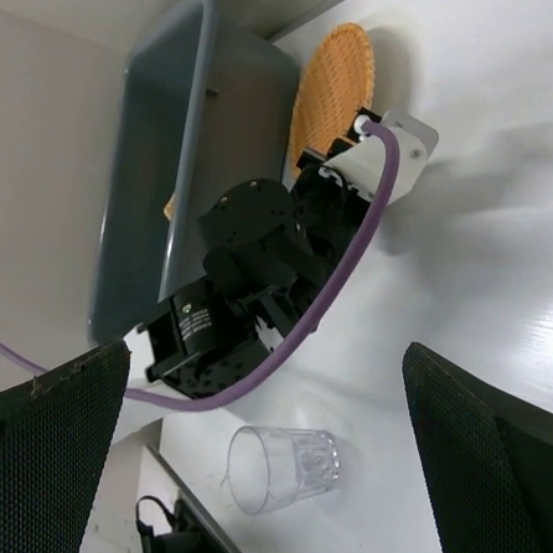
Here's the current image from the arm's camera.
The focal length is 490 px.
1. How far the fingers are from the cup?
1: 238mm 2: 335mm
2
